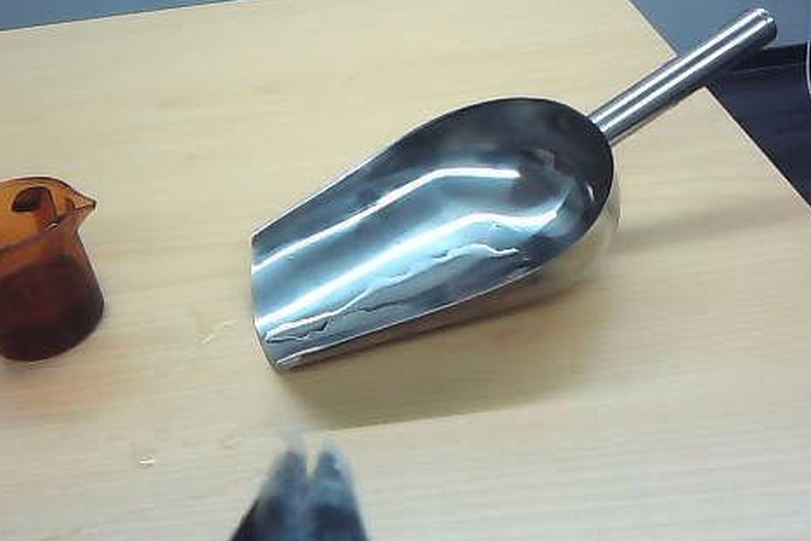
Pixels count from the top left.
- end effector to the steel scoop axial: 233 mm.
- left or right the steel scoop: Right.
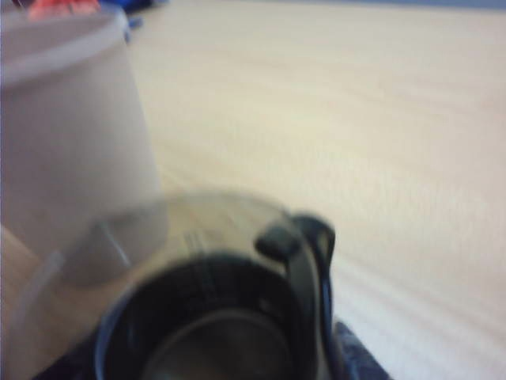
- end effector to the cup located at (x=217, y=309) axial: 34 mm.
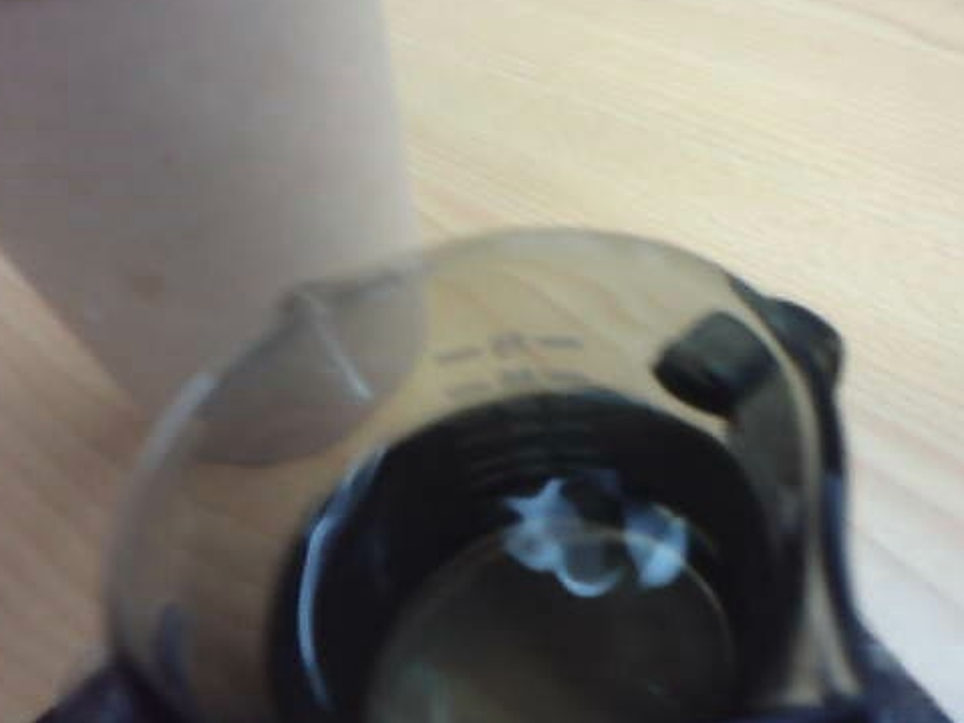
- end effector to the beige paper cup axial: 40 mm.
